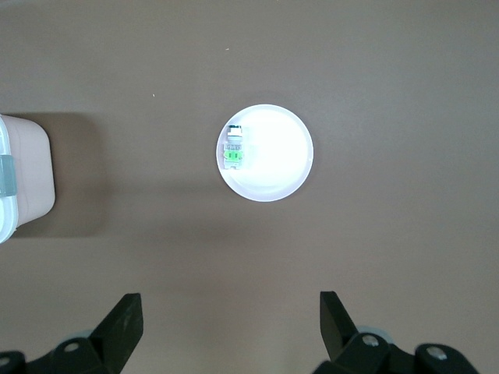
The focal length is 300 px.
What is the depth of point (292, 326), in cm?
63.8
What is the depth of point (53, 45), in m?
0.580
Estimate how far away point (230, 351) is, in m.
0.653
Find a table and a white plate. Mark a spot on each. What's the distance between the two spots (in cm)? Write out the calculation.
Table: pixel (231, 312), depth ≈ 64.0 cm
White plate: pixel (277, 160), depth ≈ 58.7 cm
Difference in the image plane ≈ 33.3 cm
Depth difference = 64.0 - 58.7 = 5.3 cm
Distance = √(difference in the image plane² + depth difference²) = √(33.3² + 5.3²) = 33.7 cm
